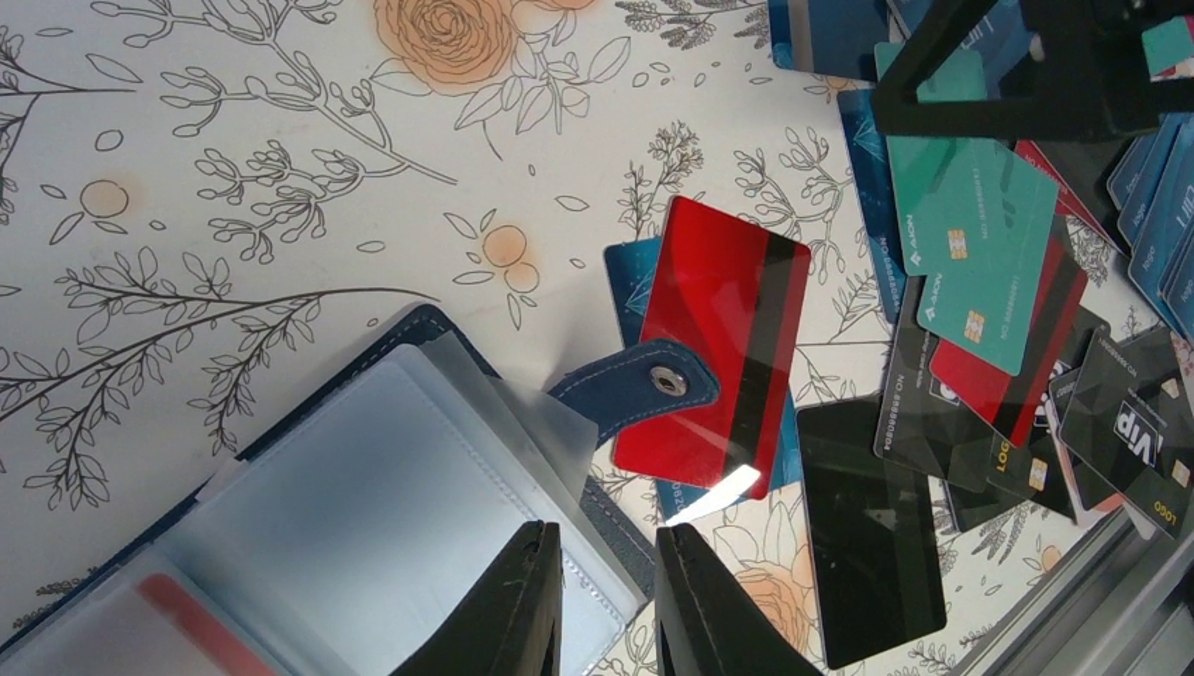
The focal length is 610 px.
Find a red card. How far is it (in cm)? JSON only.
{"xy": [731, 273], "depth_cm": 19.4}
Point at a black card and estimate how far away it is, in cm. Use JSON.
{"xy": [880, 597], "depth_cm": 20.5}
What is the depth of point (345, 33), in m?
0.160
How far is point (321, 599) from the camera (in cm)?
13.8
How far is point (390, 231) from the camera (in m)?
0.160
